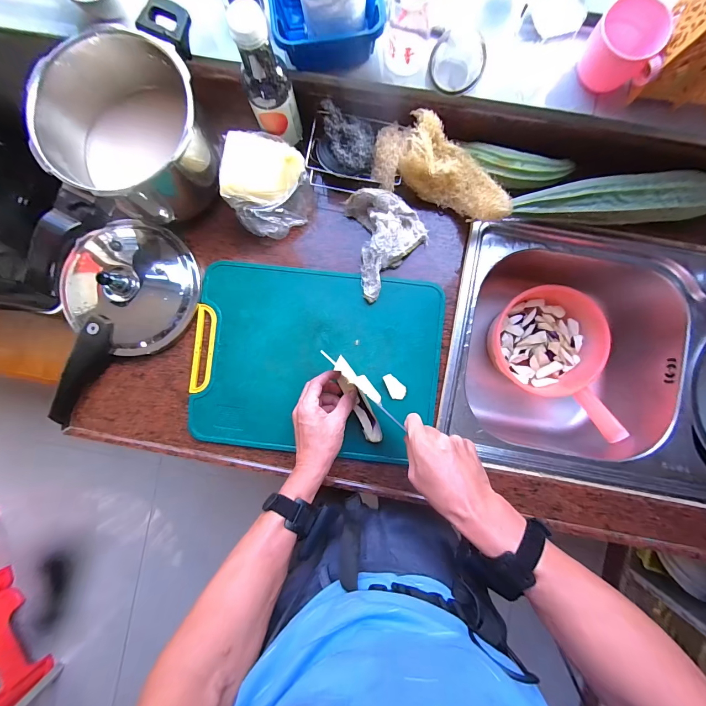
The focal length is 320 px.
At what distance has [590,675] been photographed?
289 mm

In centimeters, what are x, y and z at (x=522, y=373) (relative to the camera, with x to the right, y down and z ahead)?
(35.6, 4.3, 68.0)

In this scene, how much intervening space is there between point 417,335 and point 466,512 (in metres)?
0.272

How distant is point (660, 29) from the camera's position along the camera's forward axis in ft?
1.371

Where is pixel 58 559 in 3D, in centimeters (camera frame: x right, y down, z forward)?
(-140.5, 98.6, 154.8)

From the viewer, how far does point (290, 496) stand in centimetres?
40.3

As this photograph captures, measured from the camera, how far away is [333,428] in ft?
1.467

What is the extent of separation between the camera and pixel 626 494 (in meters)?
0.509

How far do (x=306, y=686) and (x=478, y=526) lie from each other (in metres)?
0.208

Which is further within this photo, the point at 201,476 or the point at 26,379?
the point at 201,476

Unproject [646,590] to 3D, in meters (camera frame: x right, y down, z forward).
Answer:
(0.985, 0.796, 1.089)

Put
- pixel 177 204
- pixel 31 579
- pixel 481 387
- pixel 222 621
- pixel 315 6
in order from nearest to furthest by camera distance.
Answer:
pixel 222 621
pixel 315 6
pixel 177 204
pixel 481 387
pixel 31 579

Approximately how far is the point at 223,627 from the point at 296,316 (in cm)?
39.3

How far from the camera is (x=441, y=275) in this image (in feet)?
1.763

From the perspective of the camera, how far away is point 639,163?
56.6cm

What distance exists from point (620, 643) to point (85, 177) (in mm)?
827

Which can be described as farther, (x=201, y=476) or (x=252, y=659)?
(x=201, y=476)

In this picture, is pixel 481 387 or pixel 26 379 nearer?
pixel 481 387

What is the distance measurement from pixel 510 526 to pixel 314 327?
375 mm

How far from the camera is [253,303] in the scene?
0.533m

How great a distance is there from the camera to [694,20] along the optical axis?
0.365 metres

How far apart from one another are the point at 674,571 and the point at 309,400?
133.3 cm

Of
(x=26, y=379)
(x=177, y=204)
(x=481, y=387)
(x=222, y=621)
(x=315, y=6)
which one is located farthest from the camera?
(x=26, y=379)
